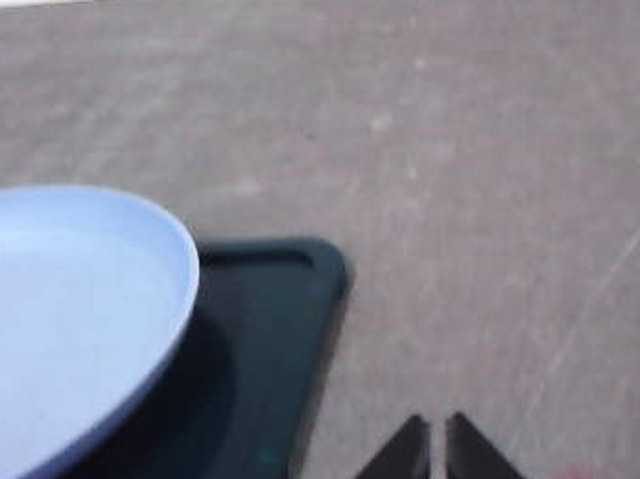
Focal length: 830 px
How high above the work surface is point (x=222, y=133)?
0.0 in
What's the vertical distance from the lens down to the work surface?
8.3 in
